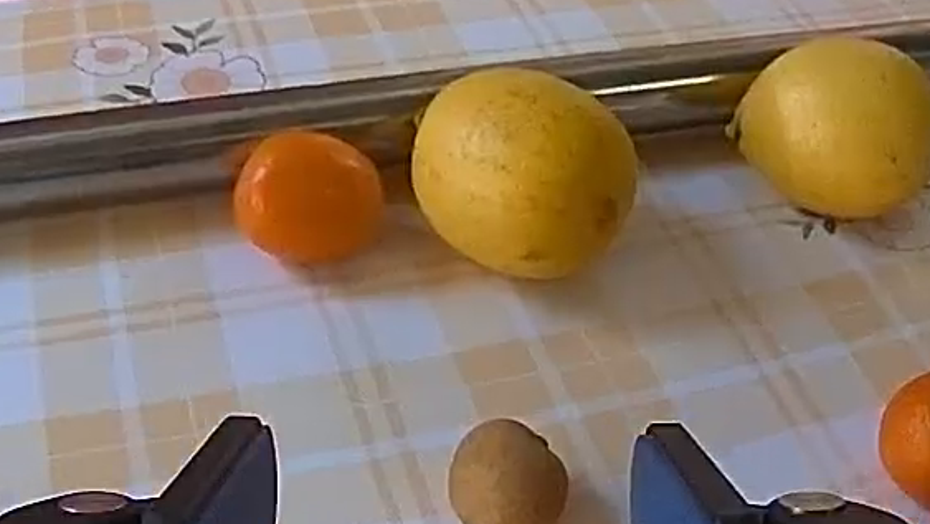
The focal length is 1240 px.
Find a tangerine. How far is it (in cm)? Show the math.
Position in the image: (308, 195)
Edges: (232, 198), (384, 198)
Size in the image = 384 - 232 = 152 px
True size ≈ 4.1 cm
Distance = focal length * true size / size in the image = 1240 * 4.1 / 152 = 33.4 cm
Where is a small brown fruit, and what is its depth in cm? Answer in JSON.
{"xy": [511, 486], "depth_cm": 26.0}
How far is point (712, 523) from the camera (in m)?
0.107
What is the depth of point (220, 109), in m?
0.350
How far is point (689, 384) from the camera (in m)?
0.312
